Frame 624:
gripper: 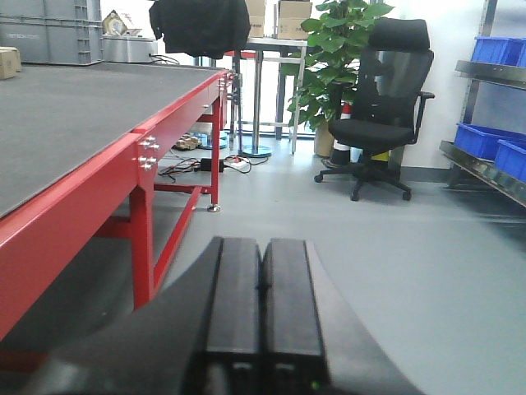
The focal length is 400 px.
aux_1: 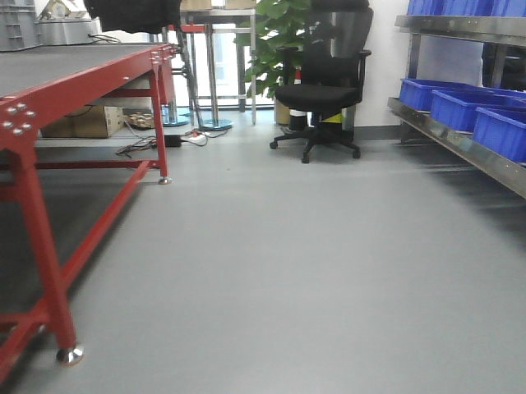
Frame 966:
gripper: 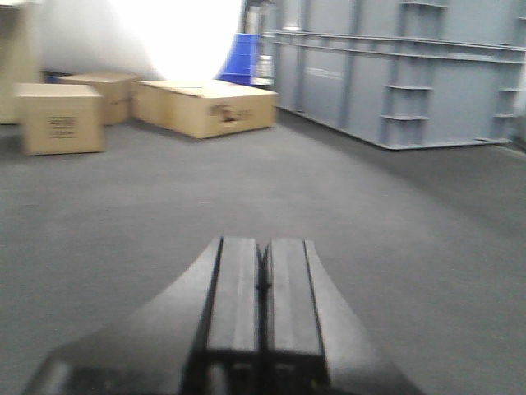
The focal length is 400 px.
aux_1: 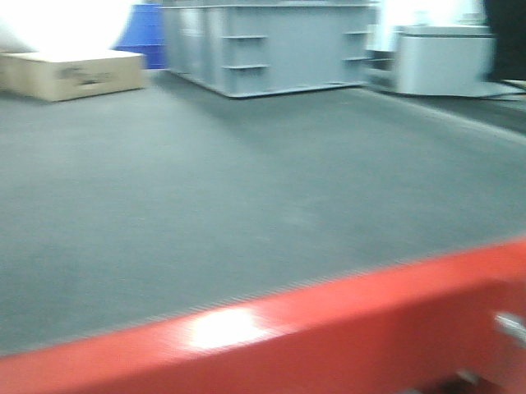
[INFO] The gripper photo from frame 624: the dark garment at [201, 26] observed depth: 2.44 m
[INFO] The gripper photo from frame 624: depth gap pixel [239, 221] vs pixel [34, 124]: 1.48 m
